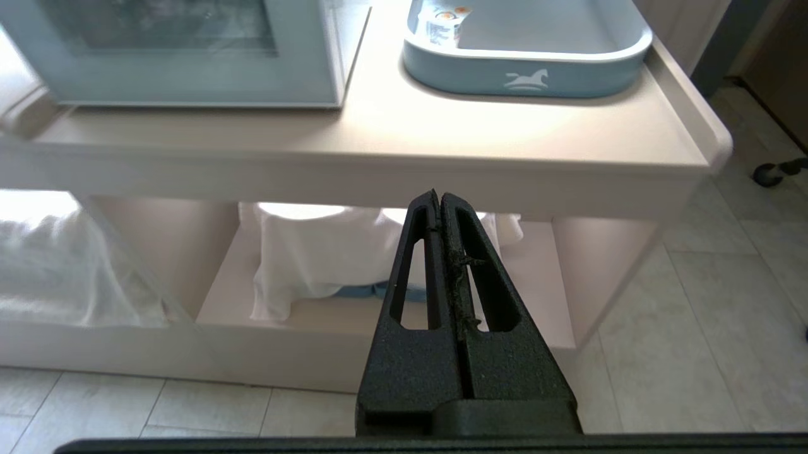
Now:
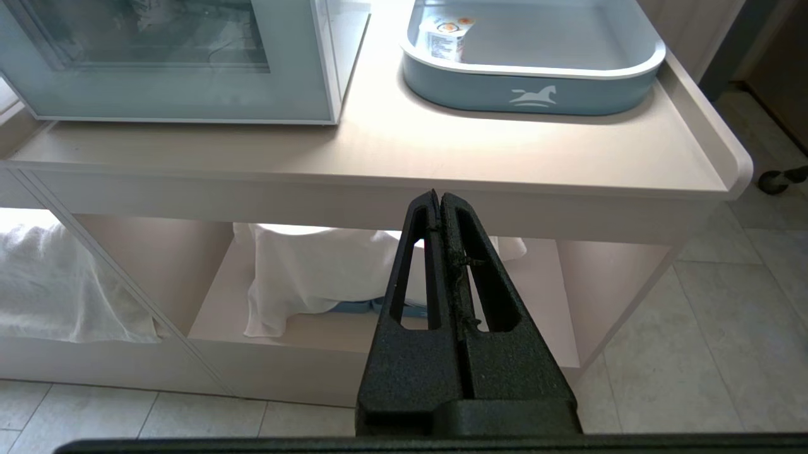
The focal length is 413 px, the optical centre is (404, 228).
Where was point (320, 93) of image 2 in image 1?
[325, 78]
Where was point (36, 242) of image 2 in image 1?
[50, 229]
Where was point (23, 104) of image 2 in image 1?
[45, 90]
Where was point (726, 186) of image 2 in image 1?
[707, 161]
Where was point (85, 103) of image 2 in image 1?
[103, 88]
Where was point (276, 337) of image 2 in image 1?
[281, 320]
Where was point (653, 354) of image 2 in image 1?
[650, 342]
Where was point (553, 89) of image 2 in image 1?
[545, 73]
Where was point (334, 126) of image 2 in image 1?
[338, 109]
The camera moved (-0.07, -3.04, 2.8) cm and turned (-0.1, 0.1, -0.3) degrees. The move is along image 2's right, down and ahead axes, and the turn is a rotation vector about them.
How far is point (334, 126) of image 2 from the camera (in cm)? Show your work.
Same point in image 1: (338, 109)
Lens distortion: small
With the camera's turn undone = (338, 109) rotated by (0.1, -0.1, 0.3) degrees = (338, 108)
Parallax in y = 108 - 126 = -18 px
Pixels from centre = 108 - 228 = -120 px
Depth = (focal length * move down - pixels from centre * move ahead) / parallax = (413 * (-3.04) - (-120) * 2.8) / (-18) = (-1255.52 - (-336)) / (-18) = -919.52 / (-18) = 51.1 cm
